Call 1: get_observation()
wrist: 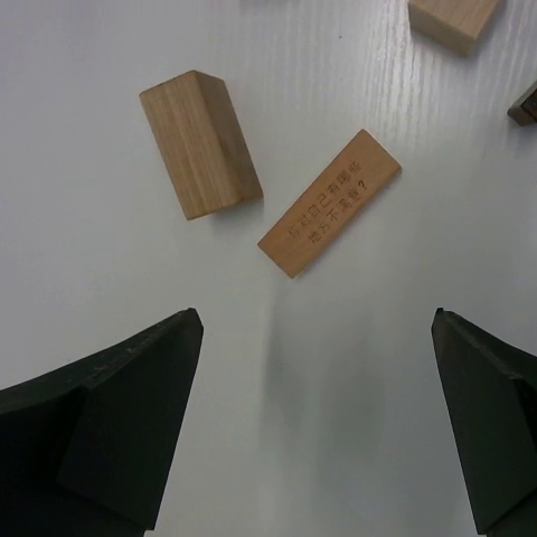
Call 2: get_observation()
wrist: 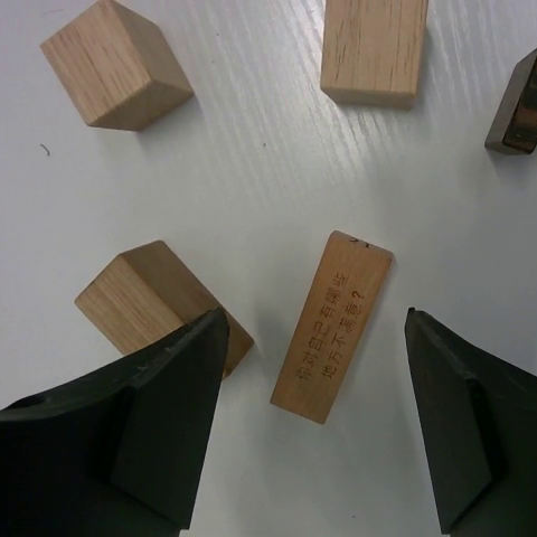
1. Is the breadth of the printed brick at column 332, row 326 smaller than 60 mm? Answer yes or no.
yes
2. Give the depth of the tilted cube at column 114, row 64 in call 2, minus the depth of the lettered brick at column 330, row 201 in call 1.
-62 mm
